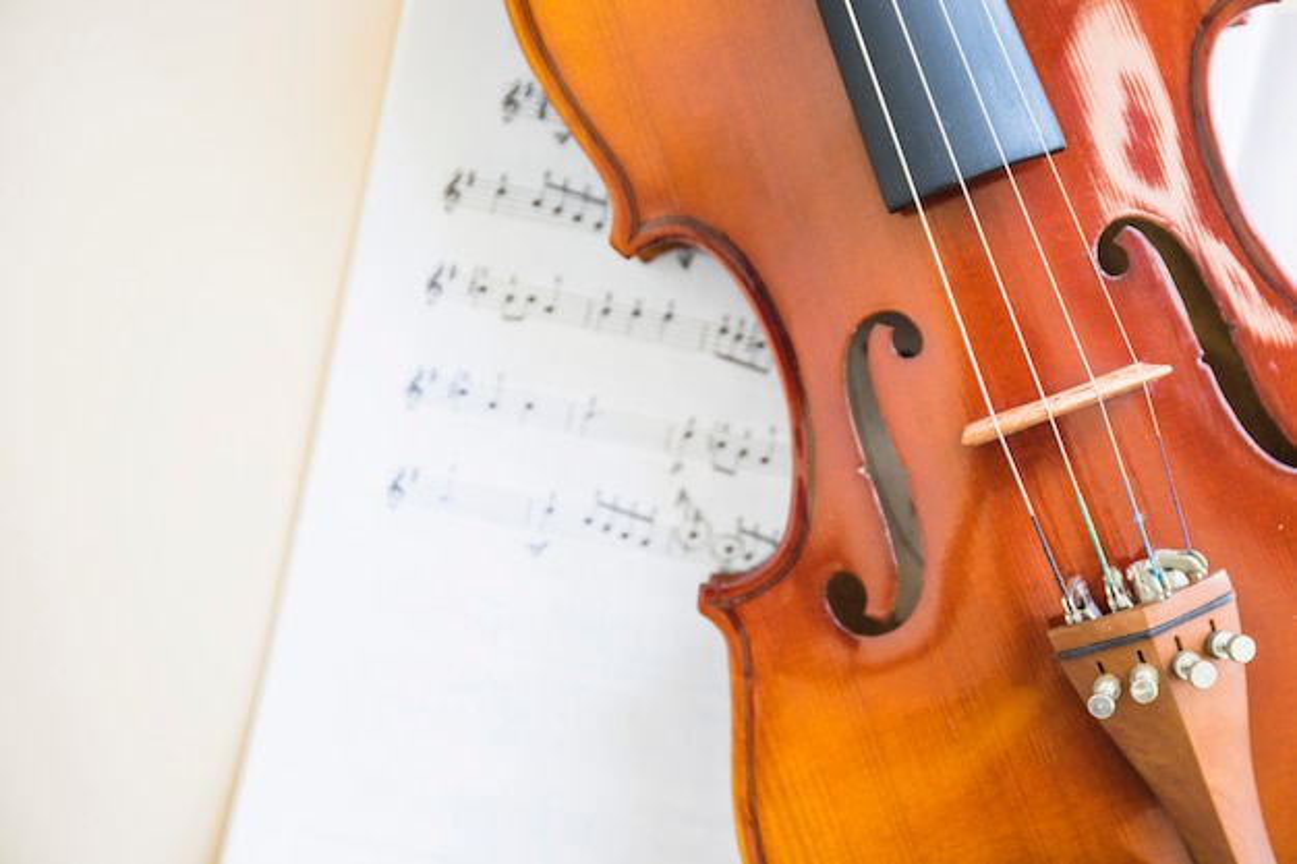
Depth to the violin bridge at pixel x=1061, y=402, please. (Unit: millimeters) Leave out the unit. 331
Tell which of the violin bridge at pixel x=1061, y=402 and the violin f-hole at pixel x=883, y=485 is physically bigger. violin f-hole
